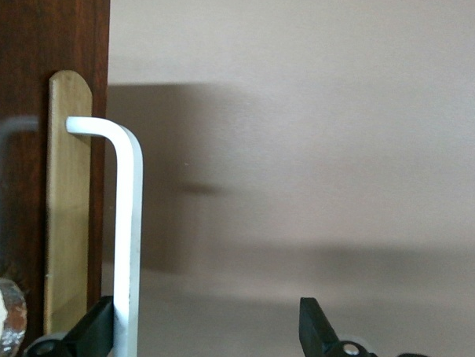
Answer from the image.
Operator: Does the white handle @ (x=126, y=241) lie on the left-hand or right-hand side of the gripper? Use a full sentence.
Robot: The side of the gripper that the white handle @ (x=126, y=241) is on is the left.
